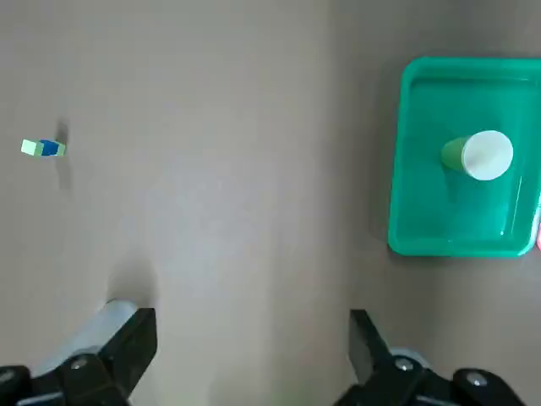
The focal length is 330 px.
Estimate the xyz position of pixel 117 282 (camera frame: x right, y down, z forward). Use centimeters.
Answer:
(-29.8, 14.6, 63.1)

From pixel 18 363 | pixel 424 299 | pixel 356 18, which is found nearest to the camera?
pixel 356 18

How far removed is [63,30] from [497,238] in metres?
0.847

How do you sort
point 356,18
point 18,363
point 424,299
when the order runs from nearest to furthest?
point 356,18 < point 424,299 < point 18,363

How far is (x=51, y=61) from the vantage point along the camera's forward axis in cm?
56.3

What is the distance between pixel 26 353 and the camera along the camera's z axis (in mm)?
661

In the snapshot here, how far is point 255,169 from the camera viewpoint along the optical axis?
1.931ft

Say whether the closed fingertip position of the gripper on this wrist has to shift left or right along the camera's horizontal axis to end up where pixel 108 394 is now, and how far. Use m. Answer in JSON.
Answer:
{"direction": "left", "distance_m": 0.030}

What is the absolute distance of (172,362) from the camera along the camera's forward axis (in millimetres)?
657

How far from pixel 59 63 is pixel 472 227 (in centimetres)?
78.7

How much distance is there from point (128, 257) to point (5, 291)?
25.9 centimetres

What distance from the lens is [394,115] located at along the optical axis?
1.859 feet

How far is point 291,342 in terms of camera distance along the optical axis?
0.643 metres

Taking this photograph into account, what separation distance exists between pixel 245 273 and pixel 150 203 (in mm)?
220

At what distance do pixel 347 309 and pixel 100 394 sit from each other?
60.1cm

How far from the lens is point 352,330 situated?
13.1 centimetres

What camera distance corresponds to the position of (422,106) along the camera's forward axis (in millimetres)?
562

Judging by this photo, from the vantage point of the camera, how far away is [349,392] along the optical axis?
3.04 inches

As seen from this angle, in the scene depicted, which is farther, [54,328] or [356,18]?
[54,328]

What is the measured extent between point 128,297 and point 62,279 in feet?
0.435

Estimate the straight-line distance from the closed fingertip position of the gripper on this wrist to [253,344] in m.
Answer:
0.538

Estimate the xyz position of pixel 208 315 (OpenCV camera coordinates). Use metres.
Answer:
(-0.124, 0.209, 0.637)

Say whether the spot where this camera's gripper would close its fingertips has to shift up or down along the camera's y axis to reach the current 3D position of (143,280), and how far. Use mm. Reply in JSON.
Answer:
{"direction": "down", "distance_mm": 89}

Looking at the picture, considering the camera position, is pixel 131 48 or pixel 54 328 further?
pixel 54 328

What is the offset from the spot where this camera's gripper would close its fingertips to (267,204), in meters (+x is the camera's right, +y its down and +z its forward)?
(0.000, -0.057, 0.442)

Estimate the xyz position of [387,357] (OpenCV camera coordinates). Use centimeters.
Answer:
(3.6, 4.7, 10.3)
